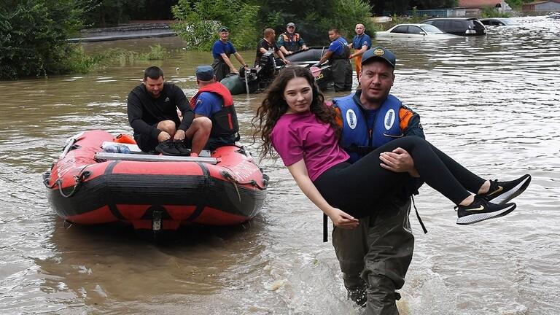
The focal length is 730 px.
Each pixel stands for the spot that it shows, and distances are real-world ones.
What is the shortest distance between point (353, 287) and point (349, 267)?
19cm

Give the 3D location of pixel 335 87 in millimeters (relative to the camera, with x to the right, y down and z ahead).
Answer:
(1299, -1621, 16969)

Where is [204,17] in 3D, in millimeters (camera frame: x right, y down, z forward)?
(-3466, -6446, 33469)

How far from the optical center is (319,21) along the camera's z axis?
3591 cm

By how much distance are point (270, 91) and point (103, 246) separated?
3.08 m

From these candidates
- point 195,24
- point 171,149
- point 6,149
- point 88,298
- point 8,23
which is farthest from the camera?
point 195,24

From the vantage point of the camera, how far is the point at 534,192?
810 centimetres

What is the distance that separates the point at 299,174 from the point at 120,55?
24.1 metres

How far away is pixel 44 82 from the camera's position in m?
19.8

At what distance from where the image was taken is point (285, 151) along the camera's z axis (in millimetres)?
4031

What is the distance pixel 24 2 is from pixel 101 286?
55.3 ft

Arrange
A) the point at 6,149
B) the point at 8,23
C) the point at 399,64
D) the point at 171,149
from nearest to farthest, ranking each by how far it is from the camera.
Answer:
the point at 171,149 → the point at 6,149 → the point at 8,23 → the point at 399,64

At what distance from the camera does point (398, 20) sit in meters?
53.5

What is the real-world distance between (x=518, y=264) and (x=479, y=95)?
1018cm

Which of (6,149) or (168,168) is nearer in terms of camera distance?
(168,168)

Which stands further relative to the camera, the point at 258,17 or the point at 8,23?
the point at 258,17

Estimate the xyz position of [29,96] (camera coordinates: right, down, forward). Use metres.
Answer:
(-5.81, -1.41, 16.91)

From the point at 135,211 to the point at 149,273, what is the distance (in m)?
0.54

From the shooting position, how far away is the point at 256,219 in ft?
24.6

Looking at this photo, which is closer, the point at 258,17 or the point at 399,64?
the point at 399,64

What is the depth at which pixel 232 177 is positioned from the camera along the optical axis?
6.37 metres

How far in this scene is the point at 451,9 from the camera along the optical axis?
203ft

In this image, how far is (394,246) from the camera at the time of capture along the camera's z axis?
409 centimetres
